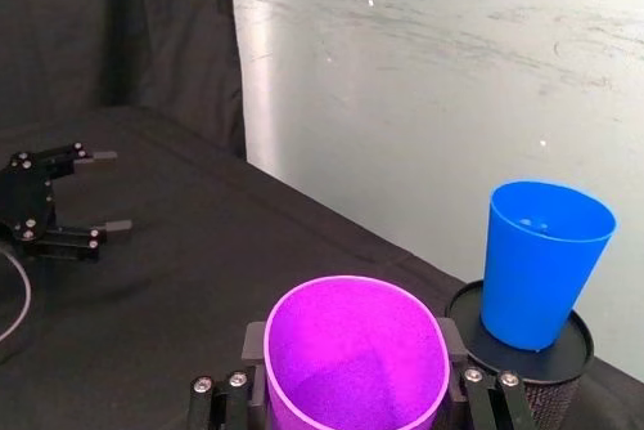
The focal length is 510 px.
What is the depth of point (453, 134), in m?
0.787
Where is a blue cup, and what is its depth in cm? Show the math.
Position in the image: (528, 215)
Edges: (492, 333), (565, 187)
Size in the image = √((565 − 492)² + (333 − 187)²) = 163 px
Real size ≈ 9.5 cm
Distance = focal length × real size / size in the image = 510 × 9.5 / 163 = 29.7 cm
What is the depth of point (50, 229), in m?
0.359
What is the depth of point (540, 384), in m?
0.264
